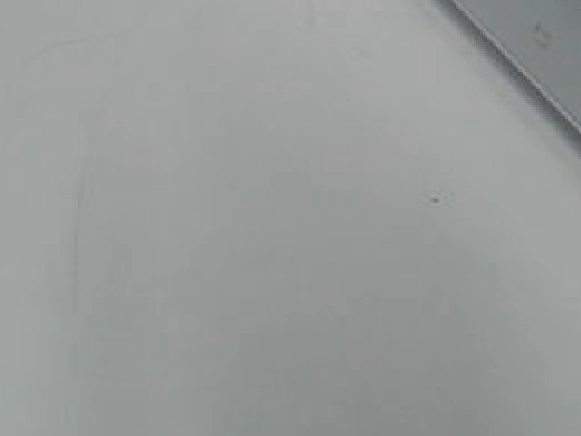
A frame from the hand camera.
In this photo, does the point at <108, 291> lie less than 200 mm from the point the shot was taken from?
no
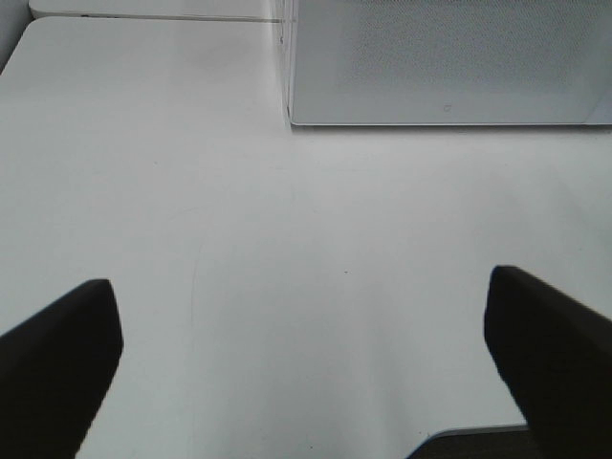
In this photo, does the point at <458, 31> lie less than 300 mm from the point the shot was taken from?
no
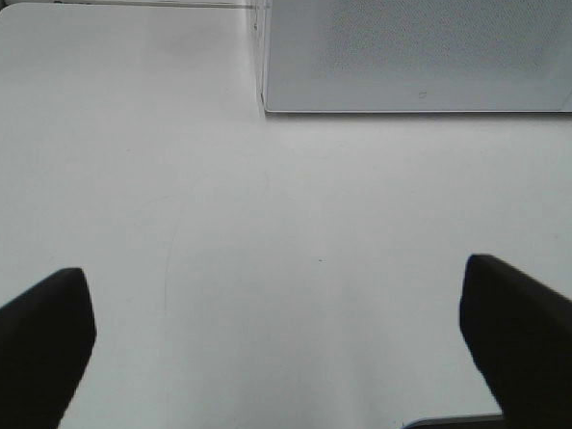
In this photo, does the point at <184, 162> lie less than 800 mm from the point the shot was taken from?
yes
